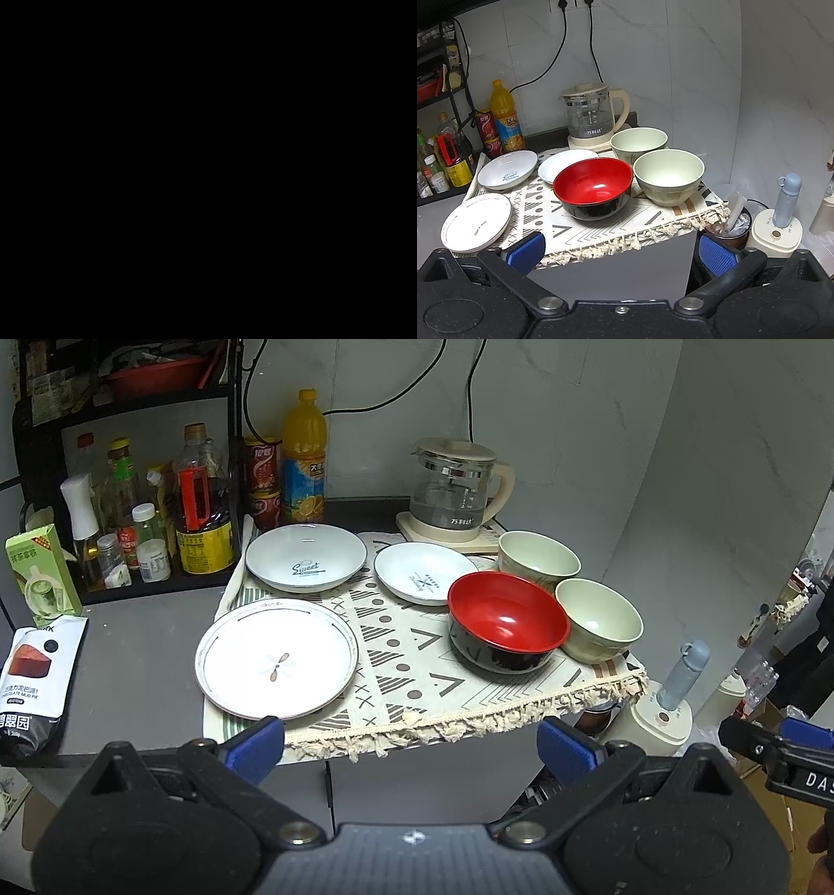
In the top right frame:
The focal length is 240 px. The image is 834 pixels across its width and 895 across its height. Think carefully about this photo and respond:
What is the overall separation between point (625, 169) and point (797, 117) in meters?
0.729

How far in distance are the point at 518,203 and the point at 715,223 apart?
18.26 inches

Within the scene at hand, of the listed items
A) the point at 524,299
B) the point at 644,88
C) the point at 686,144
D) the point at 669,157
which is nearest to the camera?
the point at 524,299

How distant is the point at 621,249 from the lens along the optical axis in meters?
0.454

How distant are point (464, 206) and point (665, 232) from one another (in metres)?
0.501

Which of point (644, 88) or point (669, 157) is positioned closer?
point (669, 157)

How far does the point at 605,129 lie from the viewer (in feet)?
2.332

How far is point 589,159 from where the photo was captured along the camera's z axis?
53.6cm

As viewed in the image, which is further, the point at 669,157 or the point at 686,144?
the point at 686,144

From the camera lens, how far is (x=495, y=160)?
2.267 feet

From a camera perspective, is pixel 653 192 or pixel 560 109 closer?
pixel 653 192

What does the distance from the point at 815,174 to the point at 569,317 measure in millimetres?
977

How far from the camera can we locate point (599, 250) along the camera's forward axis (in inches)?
17.26

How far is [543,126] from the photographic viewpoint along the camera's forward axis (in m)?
0.820

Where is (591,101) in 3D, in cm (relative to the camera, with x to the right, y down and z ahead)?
(-9.7, -19.3, 65.5)

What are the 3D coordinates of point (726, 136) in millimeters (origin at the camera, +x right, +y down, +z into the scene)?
(505, -165, 1113)

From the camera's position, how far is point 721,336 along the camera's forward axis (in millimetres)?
41

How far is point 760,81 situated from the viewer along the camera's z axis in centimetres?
86.4

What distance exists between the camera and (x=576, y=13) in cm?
65.8

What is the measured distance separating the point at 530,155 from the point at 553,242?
0.357m

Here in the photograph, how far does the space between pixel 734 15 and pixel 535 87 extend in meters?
0.879

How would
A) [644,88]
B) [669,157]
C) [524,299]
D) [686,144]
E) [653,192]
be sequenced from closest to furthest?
[524,299], [653,192], [669,157], [644,88], [686,144]

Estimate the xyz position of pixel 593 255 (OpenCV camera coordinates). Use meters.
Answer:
(-0.061, 0.166, 0.440)
